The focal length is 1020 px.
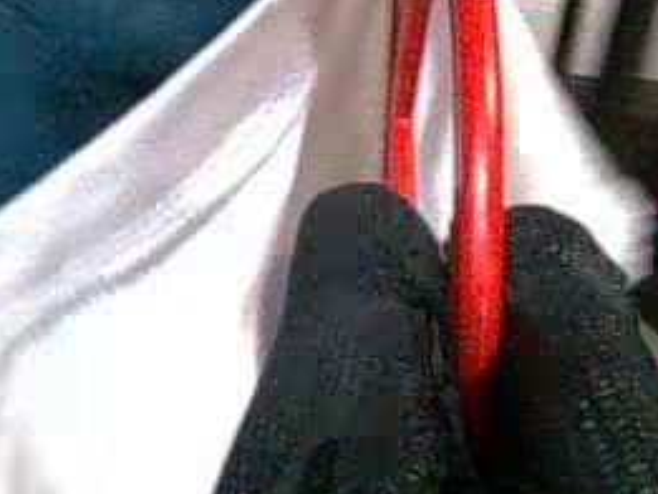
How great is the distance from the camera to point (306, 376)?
0.069m

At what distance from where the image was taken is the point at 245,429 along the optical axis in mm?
69

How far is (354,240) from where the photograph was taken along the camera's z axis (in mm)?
82

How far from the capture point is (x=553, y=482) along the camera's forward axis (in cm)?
6.4

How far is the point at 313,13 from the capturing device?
148 millimetres

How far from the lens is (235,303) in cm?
15.4

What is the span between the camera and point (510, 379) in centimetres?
7.3

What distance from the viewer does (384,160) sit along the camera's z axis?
141mm

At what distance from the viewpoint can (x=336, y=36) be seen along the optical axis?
14.8cm
